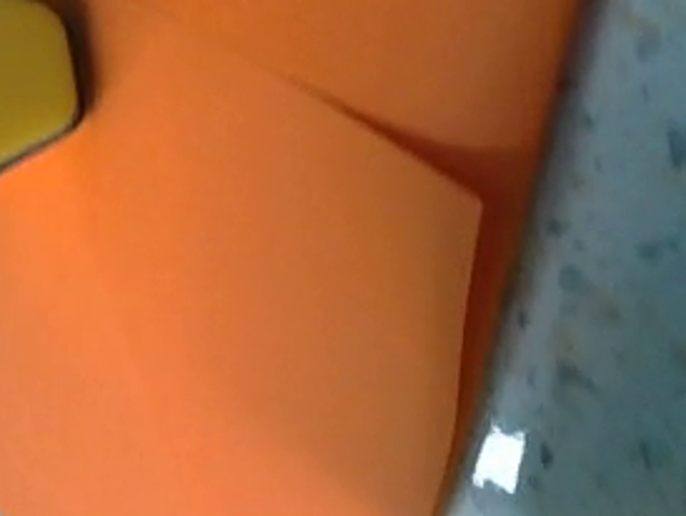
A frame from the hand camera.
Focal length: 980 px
**Question:** What is the depth separation between the spot at pixel (194, 397) and the spot at pixel (36, 394), the farther of the two? In meters, please.
**Answer:** 0.026

**Question:** For the spot at pixel (143, 53) and the spot at pixel (359, 11), how much farther from the camera is the first? In meters, please.
**Answer:** 0.021

**Question:** What's the z-distance of the spot at pixel (489, 108) from the camera? In meters, please.
**Answer:** 0.092

**Question:** Check whether the distance from the camera to the spot at pixel (647, 26) exceeds 0.03 m. (yes/no)
**Answer:** yes

**Question:** What is the depth value of the spot at pixel (494, 384)? In meters, please.
**Answer:** 0.099

